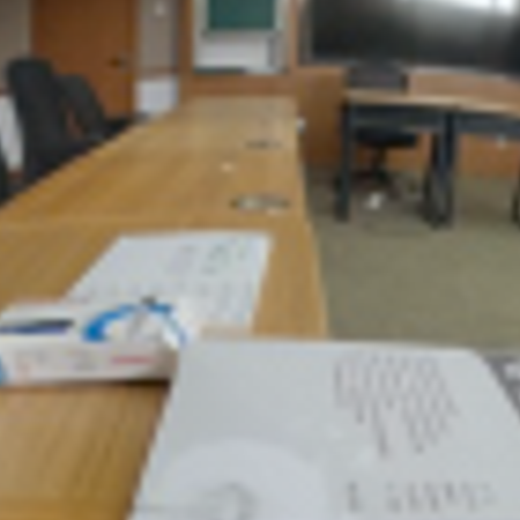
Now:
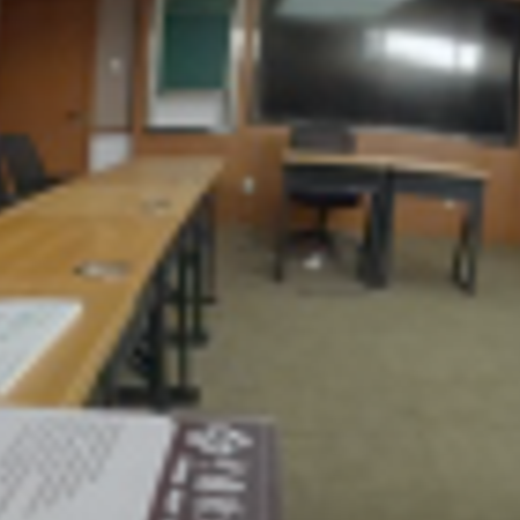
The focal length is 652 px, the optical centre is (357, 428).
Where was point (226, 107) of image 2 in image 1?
[274, 49]
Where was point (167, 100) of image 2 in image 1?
[212, 42]
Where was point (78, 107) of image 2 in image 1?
[122, 52]
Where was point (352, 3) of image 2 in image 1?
out of view
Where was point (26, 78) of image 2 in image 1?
[67, 24]
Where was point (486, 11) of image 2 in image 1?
out of view
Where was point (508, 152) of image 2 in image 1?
out of view
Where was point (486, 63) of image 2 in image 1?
out of view
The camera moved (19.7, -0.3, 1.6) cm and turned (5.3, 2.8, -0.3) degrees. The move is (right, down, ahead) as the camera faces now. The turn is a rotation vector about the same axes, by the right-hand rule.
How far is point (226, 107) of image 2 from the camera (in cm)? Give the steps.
Match in image 1: (274, 49)
Lens distortion: too large to triangulate
Estimated depth ≈ 472.3 cm
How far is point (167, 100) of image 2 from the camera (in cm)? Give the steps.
Match in image 1: (212, 42)
Lens distortion: too large to triangulate
Estimated depth ≈ 460.6 cm
